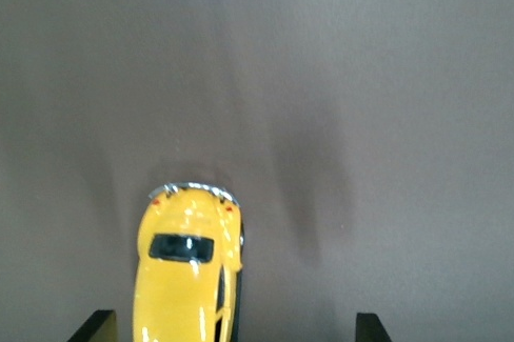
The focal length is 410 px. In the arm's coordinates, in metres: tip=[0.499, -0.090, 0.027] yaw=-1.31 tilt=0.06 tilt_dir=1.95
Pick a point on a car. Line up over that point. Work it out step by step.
Car: at (186, 304)
Spot straight below the gripper: (248, 289)
Offset right in the image ≈ -0.021 m
Offset up in the image ≈ 0.007 m, after correcting for the viewing angle (in raw pixels, the point is below the landing spot)
Image right, in the arm's axes = (cos(yaw), sin(yaw)) = (cos(-1.31), sin(-1.31)) = (0.258, -0.966)
Image up, in the arm's axes = (-sin(yaw), cos(yaw)) = (0.966, 0.258)
Move = offset right × image right + offset up × image up = -0.021 × (0.258, -0.966) + 0.007 × (0.966, 0.258) = (0.001, 0.022) m
Target = tip + move = (0.499, -0.090) + (0.001, 0.022) = (0.500, -0.068) m
Length of the move = √(0.001² + 0.022²) = 0.022 m
Lined up before the move (within 0.02 m)? 0.022 ≥ 0.02, so no
